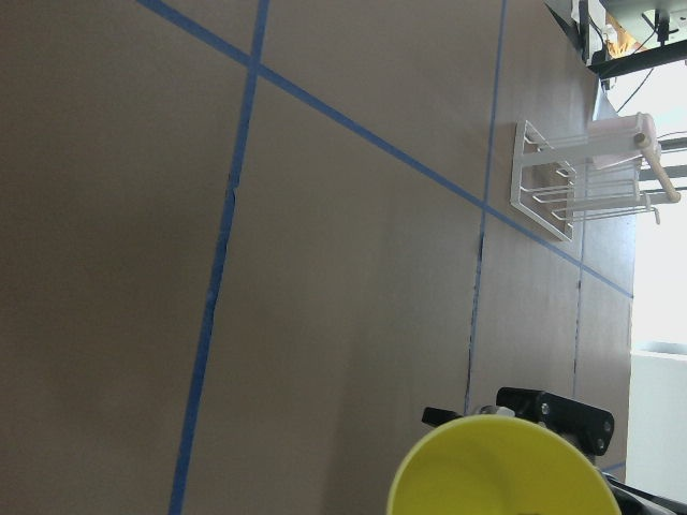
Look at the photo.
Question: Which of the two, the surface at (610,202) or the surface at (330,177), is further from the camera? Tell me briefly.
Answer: the surface at (610,202)

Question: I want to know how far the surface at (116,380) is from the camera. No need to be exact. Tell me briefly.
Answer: I'd say 12 inches.

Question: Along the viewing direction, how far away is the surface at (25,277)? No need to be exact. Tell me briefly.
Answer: 11 inches.

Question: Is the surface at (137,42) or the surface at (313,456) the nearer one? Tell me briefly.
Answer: the surface at (137,42)

